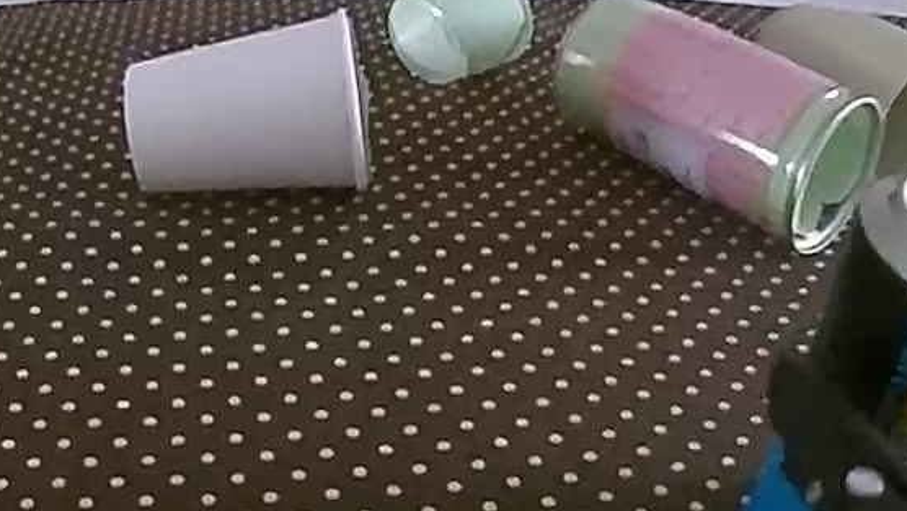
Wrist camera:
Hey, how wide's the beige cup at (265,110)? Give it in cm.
around 6 centimetres
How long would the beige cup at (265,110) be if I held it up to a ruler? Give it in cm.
around 9 centimetres
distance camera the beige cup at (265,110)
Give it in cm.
around 37 centimetres
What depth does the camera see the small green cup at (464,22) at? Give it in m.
around 0.47 metres
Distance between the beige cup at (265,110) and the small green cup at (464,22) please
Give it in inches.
around 6 inches
